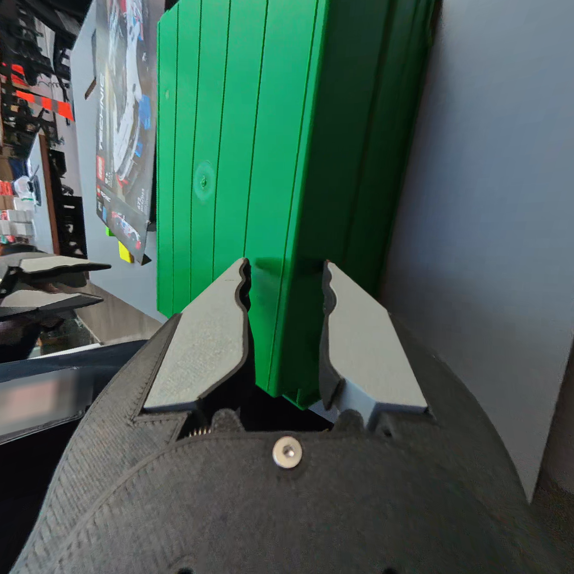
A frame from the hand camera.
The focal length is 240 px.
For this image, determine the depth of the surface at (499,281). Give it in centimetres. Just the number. 15.5
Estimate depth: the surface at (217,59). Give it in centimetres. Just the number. 16.3
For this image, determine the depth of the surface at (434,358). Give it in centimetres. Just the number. 7.6
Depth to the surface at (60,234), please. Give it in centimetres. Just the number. 171.9
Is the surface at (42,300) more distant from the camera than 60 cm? No
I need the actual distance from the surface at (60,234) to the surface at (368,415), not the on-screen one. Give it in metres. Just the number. 2.363
